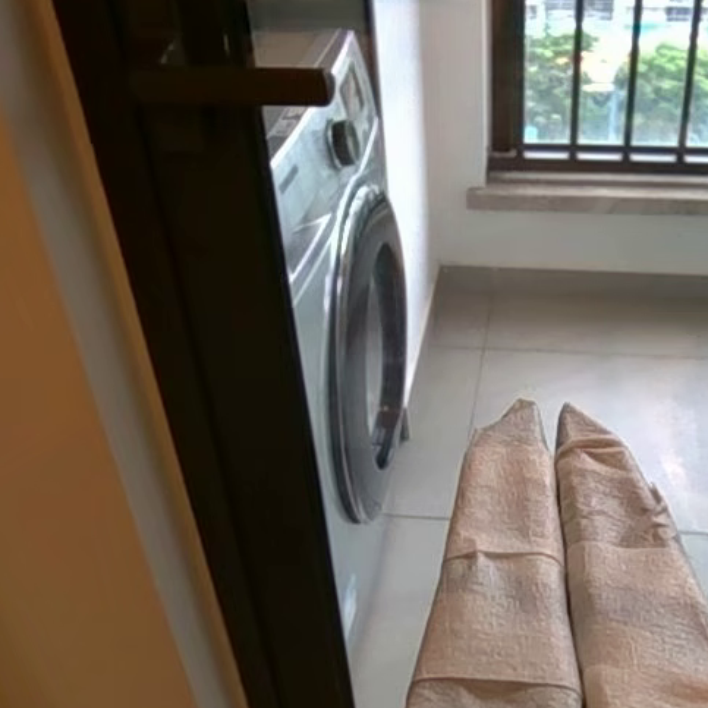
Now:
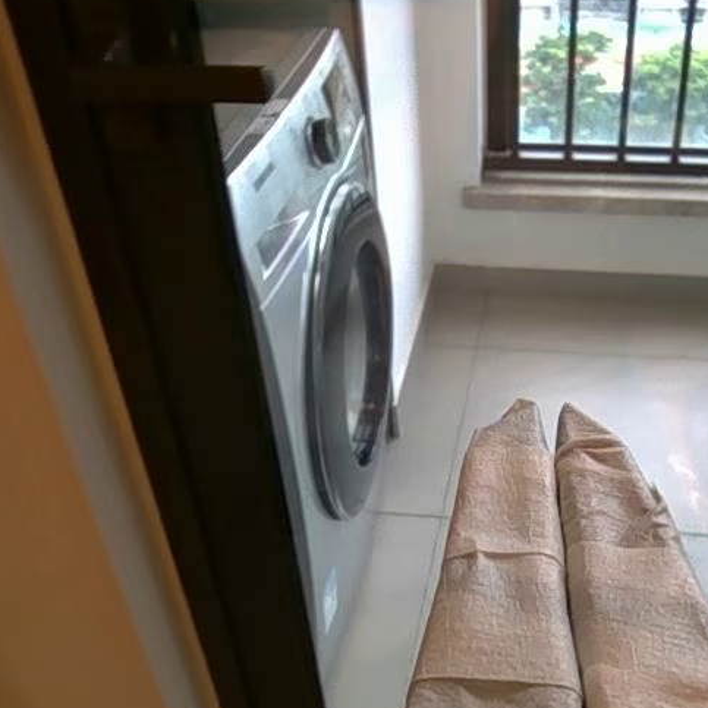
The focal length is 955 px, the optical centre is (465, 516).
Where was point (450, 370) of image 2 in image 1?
[458, 371]
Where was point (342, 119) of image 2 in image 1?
[358, 121]
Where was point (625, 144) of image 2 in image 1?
[630, 144]
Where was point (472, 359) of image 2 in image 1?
[480, 360]
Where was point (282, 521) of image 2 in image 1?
[318, 526]
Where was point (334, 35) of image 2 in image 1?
[349, 36]
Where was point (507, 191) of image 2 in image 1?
[513, 191]
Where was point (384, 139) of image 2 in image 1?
[393, 140]
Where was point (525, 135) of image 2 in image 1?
[527, 135]
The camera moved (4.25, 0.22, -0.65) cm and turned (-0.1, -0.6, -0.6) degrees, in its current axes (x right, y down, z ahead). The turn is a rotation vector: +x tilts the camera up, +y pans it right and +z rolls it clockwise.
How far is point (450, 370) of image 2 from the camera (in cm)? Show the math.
In image 1: (458, 371)
Lens distortion: small
Without the rotation = (458, 371) rotated by (0.1, 0.6, 0.6) degrees = (470, 369)
Shift in x = 470 - 450 = 20 px
Pixels from centre = 470 - 465 = 5 px
Depth = (focal length · move right - pixels from centre · move ahead) / shift = (955 · 4.25 - 5 · (-0.65)) / 20 = (4058.75 - (-3.25)) / 20 = 4062 / 20 = 203.1 cm
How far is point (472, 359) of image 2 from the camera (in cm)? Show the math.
In image 1: (480, 360)
Lens distortion: small
Without the rotation = (480, 360) rotated by (0.1, 0.6, 0.6) degrees = (492, 358)
Shift in x = 492 - 472 = 20 px
Pixels from centre = 492 - 465 = 27 px
Depth = (focal length · move right - pixels from centre · move ahead) / shift = (955 · 4.25 - 27 · (-0.65)) / 20 = (4058.75 - (-17.55)) / 20 = 4076.3 / 20 = 203.8 cm
